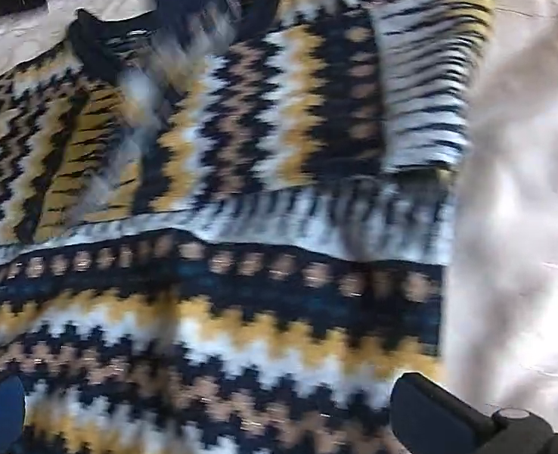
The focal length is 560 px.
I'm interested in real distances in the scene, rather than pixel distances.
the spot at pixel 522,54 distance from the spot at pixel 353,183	11.8 cm
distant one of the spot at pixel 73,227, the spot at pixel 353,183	the spot at pixel 73,227
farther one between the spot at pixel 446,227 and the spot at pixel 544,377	the spot at pixel 446,227
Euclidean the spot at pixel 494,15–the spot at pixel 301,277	18.4 cm
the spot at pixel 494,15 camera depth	28.4 cm
